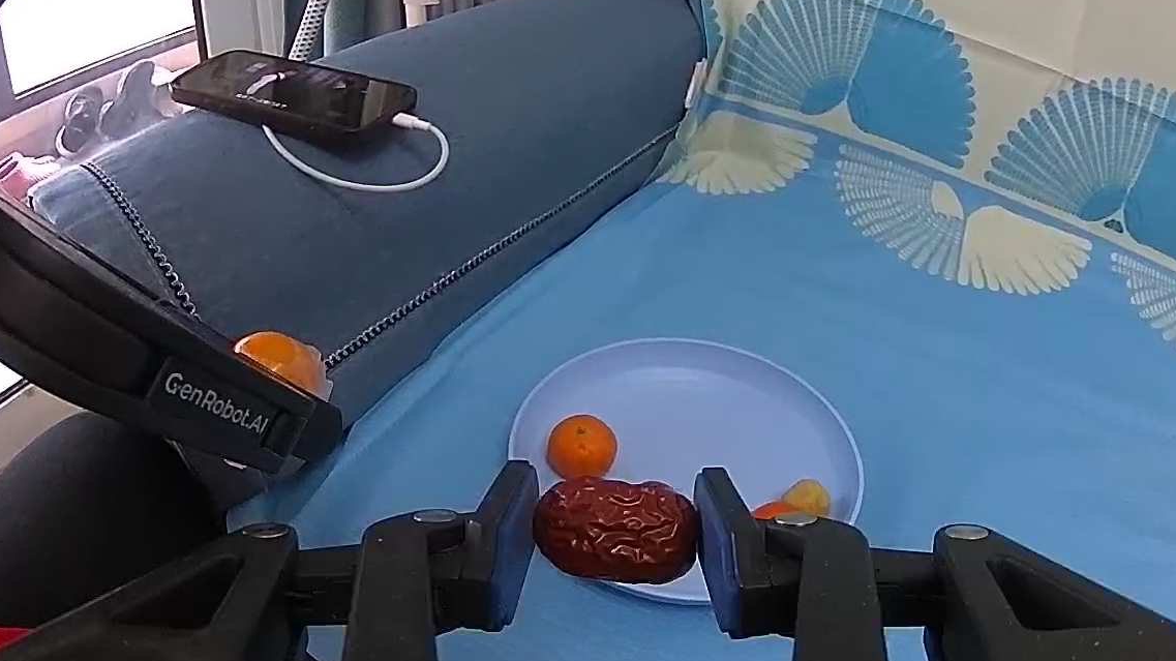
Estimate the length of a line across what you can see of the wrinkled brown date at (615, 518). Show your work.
True span ≈ 1.8 cm
Edge pixels: (611, 580), (619, 481)
Apparent span = √((619 - 611)² + (580 - 481)²) = 99 px
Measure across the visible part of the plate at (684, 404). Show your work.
True span ≈ 19.7 cm
Edge pixels: (522, 405), (851, 438)
Apparent span = √((851 - 522)² + (438 - 405)²) = 331 px
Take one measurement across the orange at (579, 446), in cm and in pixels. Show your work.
True span ≈ 3.9 cm
Edge pixels: (546, 446), (616, 446)
Apparent span = 616 - 546 = 70 px
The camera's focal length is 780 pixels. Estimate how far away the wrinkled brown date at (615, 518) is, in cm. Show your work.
Distance = focal length · true span / apparent span = 780 · 1.8 / 99 = 14.2 cm
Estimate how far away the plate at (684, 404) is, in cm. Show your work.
Distance = focal length · true span / apparent span = 780 · 19.7 / 331 = 46.4 cm
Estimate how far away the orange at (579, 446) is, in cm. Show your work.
Distance = focal length · true span / apparent span = 780 · 3.9 / 70 = 43.5 cm
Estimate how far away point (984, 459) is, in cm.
46.0
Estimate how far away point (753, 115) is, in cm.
78.8
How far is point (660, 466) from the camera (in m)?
0.442
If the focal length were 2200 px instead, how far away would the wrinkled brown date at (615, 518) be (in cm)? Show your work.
Distance = focal length · true span / apparent span = 2200 · 1.8 / 99 = 40.0 cm
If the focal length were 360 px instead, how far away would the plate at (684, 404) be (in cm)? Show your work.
Distance = focal length · true span / apparent span = 360 · 19.7 / 331 = 21.4 cm
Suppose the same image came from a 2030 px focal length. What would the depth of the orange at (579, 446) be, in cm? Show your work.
Distance = focal length · true span / apparent span = 2030 · 3.9 / 70 = 113.1 cm
